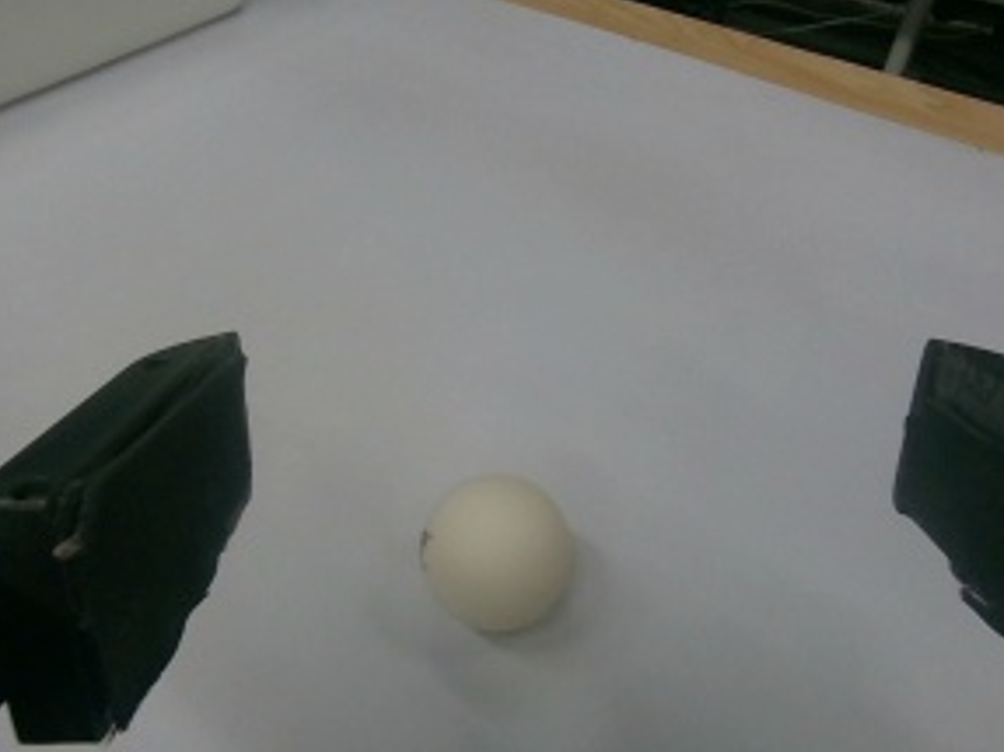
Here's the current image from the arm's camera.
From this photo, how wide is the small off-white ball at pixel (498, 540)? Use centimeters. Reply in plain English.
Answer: About 4cm.
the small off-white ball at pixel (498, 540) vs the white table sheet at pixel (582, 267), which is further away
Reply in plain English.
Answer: The white table sheet is more distant.
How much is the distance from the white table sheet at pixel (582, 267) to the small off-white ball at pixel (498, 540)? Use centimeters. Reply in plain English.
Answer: I'd say 15cm.
